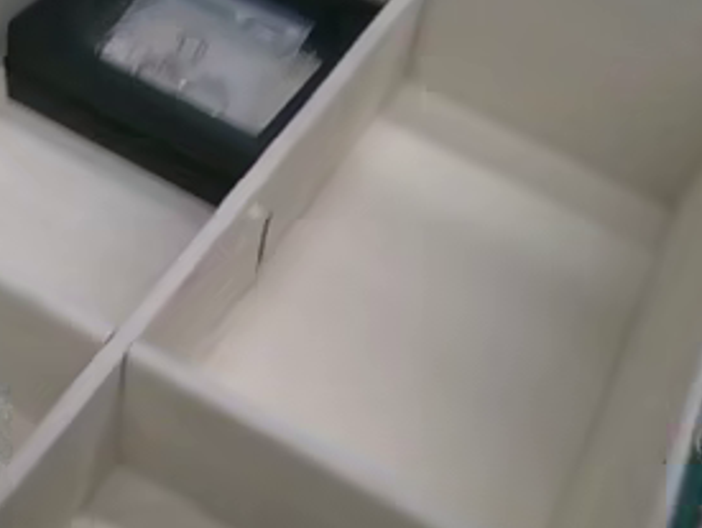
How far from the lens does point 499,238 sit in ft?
0.792

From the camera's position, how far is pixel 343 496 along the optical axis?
0.154m

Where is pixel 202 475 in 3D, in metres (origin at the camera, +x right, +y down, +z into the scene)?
(-0.025, 0.036, 0.166)

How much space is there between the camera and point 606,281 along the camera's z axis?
242 mm

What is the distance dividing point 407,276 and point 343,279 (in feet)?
0.049

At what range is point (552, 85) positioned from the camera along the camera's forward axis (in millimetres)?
250

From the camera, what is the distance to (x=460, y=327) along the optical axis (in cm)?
22.3

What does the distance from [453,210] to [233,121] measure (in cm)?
5.6

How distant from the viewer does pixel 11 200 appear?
21.3 centimetres

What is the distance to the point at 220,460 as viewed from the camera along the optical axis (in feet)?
0.530

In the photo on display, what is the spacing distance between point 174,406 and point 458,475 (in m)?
0.066

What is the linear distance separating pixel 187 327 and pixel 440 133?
0.335 ft

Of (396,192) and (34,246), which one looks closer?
(34,246)

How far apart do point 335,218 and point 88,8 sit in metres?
0.074

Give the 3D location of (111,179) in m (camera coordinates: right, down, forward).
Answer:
(-0.053, -0.018, 0.221)

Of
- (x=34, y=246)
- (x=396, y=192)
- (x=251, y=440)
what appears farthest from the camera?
(x=396, y=192)

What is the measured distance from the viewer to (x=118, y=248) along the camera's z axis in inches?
8.37

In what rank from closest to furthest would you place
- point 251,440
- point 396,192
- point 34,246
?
point 251,440 → point 34,246 → point 396,192

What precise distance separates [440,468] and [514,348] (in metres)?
0.038

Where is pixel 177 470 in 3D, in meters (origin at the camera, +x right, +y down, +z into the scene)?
(-0.030, 0.035, 0.169)

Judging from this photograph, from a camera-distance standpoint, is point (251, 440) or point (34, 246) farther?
point (34, 246)

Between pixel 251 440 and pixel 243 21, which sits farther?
pixel 243 21

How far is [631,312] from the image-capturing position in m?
0.237
